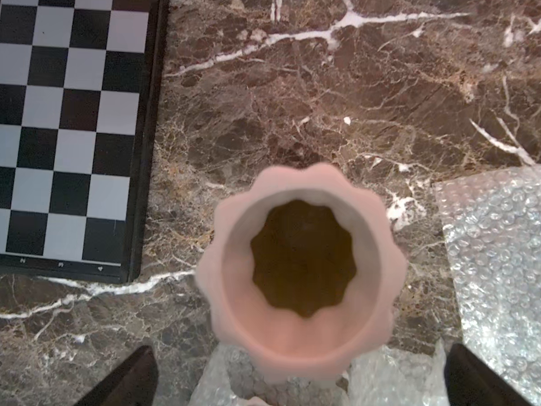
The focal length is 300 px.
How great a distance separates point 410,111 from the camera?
0.247 m

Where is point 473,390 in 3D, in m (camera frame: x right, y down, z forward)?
(0.055, 0.047, 0.078)

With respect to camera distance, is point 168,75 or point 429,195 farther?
point 168,75

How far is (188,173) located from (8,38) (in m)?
0.181

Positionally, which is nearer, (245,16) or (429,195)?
(429,195)

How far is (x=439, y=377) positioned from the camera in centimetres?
23.5

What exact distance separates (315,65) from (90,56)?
18.7 cm

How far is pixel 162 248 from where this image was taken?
0.275 meters

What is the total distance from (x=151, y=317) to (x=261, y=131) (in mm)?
178

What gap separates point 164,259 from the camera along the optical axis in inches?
10.79

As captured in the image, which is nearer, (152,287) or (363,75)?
(363,75)

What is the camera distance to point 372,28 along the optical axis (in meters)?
0.253

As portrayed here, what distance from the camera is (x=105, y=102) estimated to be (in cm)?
25.6

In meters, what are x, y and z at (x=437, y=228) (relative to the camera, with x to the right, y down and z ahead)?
(0.141, 0.020, 0.240)

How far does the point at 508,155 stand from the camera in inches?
9.21

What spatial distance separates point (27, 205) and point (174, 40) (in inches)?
7.01

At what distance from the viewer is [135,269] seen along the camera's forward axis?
26.3 centimetres

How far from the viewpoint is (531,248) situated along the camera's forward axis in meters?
0.228

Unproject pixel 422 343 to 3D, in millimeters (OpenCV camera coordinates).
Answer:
(125, 107, 239)

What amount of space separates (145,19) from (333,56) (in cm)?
15.9

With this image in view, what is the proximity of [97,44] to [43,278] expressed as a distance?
0.644ft
